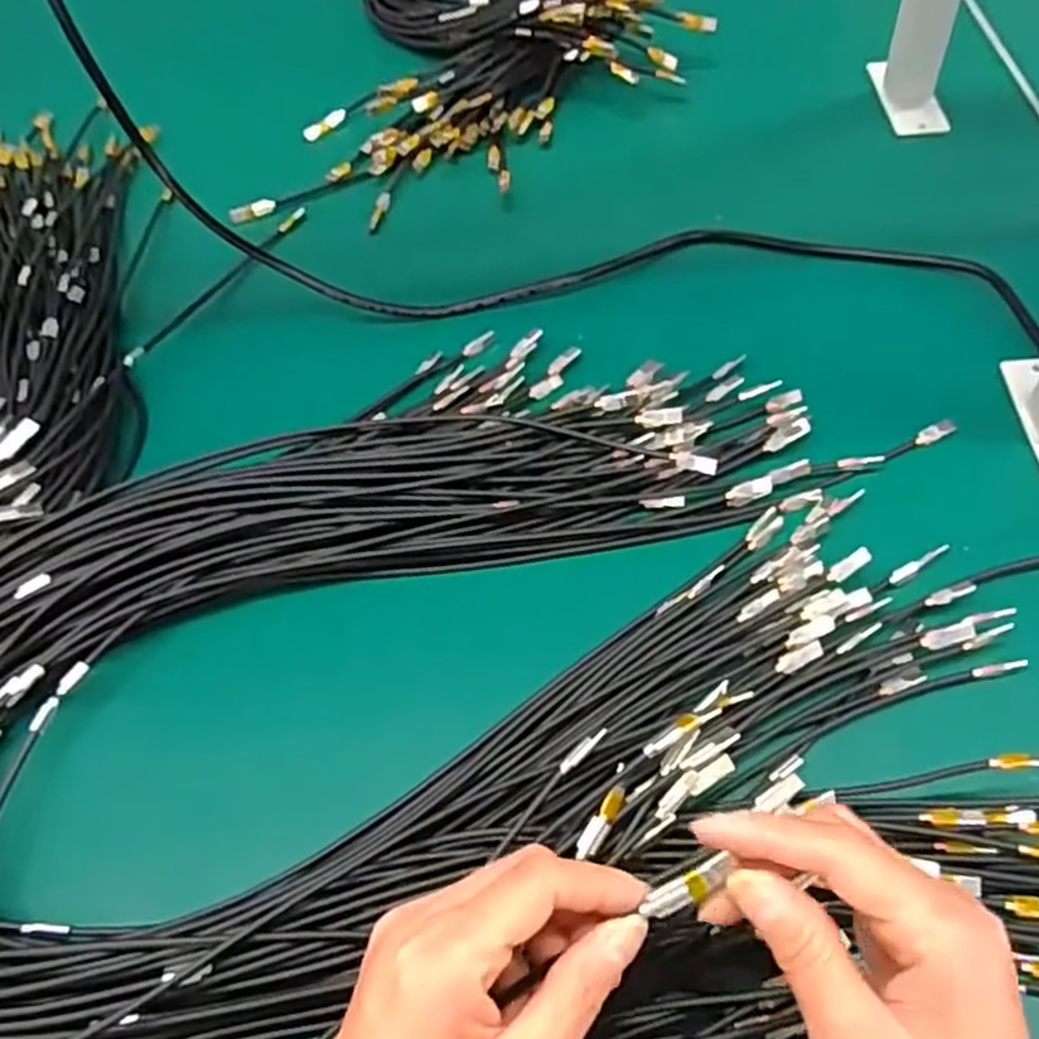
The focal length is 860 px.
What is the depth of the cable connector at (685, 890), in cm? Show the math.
Edge pixels: (640, 914), (732, 862)
Physical size ≈ 3.2 cm
Size in pixels = √((732 - 640)² + (914 - 862)²) = 106 px
Depth = focal length · physical size / size in pixels = 860 · 3.2 / 106 = 26.0 cm
